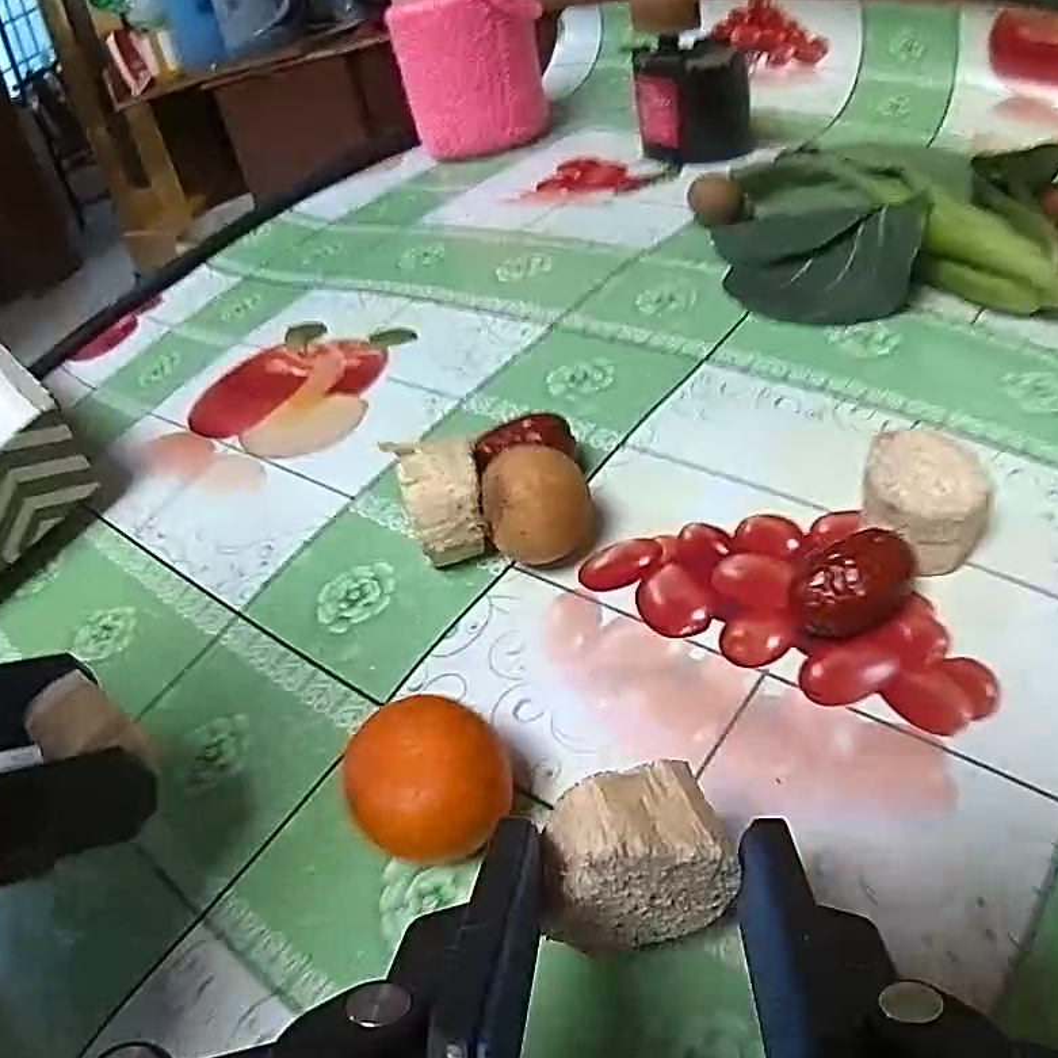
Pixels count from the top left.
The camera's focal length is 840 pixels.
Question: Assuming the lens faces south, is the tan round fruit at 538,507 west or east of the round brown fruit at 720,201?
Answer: east

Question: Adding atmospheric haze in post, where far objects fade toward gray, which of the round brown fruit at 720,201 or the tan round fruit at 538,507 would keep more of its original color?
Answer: the tan round fruit

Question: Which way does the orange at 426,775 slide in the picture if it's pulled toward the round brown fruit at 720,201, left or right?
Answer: right

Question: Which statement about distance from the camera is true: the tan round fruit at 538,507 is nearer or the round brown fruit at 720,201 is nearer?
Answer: the tan round fruit is nearer

